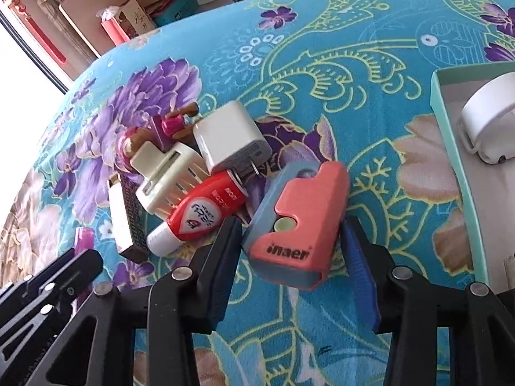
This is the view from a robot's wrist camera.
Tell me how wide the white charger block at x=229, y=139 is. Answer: Around 0.041 metres across.
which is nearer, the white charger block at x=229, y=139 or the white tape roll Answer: It looks like the white tape roll is nearer.
